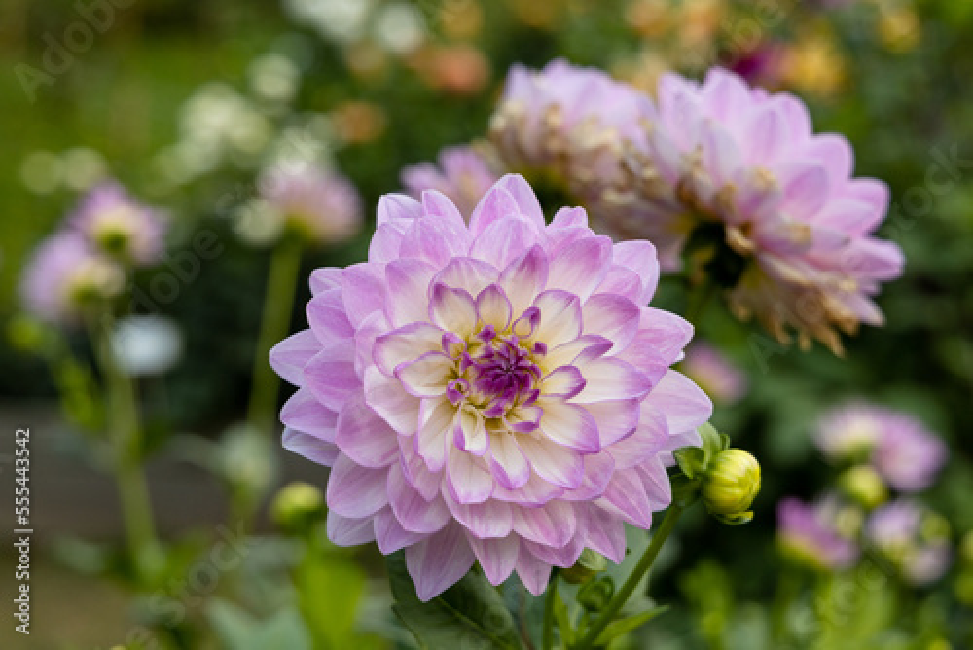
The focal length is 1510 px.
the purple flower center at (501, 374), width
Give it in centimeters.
2.3 centimeters

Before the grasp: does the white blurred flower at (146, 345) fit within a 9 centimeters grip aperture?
yes

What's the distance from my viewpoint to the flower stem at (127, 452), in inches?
33.2 inches

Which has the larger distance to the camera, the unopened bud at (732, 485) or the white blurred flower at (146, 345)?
the white blurred flower

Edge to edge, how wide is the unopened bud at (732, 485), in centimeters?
1.5 centimeters

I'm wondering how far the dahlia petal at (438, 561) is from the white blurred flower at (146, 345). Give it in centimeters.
80.6 centimeters

